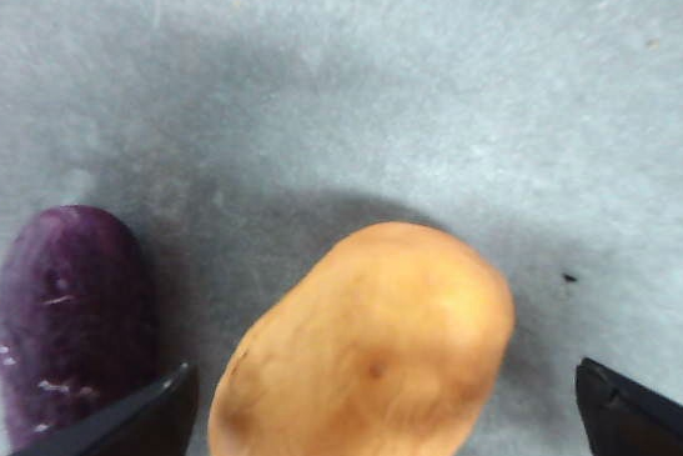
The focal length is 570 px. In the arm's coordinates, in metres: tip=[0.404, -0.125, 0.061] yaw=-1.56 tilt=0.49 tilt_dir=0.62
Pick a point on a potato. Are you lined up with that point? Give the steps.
Potato: at (361, 384)
Going straight down, the gripper lands at: (388, 380)
Offset right in the image ≈ -0.003 m
Offset up in the image ≈ 0.001 m
Image right, in the arm's axes = (cos(yaw), sin(yaw)) = (cos(-1.56), sin(-1.56)) = (0.011, -1.000)
Image up, in the arm's axes = (-sin(yaw), cos(yaw)) = (1.000, 0.011)
Move = offset right * image right + offset up * image up = -0.003 * (0.011, -1.000) + 0.001 * (1.000, 0.011) = (0.001, 0.003) m
New position = tip + move = (0.404, -0.125) + (0.001, 0.003) = (0.405, -0.122) m
Length of the move = sqrt(0.001^2 + 0.003^2) = 0.003 m
Lined up (within 0.02 m)? 0.003 < 0.02, so yes
